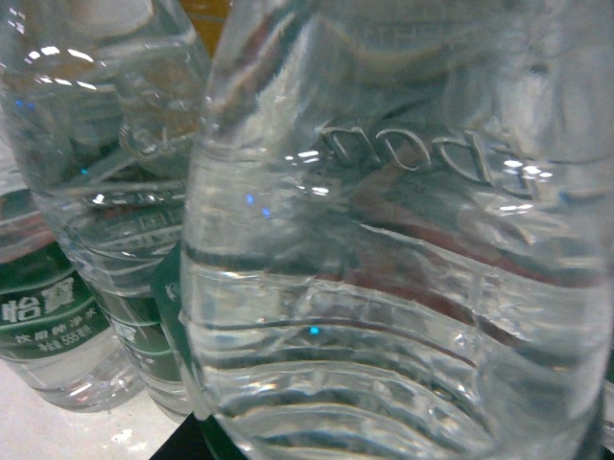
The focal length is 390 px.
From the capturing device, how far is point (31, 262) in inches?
5.23

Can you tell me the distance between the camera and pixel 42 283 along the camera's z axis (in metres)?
0.139

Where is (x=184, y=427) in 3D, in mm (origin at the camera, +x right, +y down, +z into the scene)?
(-21, 31, 62)

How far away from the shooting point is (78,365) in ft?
0.572

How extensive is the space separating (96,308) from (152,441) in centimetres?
8.3

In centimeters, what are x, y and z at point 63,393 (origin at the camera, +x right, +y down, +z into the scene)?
(-12.5, 7.7, 19.0)

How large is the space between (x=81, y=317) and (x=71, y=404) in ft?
0.249

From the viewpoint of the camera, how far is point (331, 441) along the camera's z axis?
8.0cm

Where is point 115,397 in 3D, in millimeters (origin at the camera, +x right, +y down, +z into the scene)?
(-106, 85, 204)

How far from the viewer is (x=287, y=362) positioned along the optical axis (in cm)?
10.0

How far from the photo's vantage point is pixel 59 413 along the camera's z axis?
0.677ft

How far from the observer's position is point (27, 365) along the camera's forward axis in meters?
0.163

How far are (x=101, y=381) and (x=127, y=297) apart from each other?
0.101 meters

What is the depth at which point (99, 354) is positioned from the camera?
176 mm

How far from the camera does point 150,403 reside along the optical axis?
0.209 m
